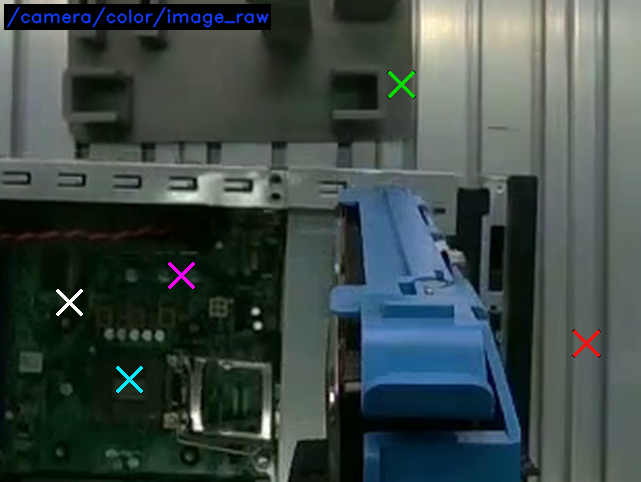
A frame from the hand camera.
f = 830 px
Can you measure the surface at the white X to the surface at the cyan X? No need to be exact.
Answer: 6 centimeters.
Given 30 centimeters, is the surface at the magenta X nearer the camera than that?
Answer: No.
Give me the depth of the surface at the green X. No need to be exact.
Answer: 50 centimeters.
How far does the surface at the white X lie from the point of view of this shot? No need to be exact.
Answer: 49 centimeters.
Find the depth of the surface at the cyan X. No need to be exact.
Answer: 49 centimeters.
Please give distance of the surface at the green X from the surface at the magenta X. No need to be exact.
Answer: 17 centimeters.
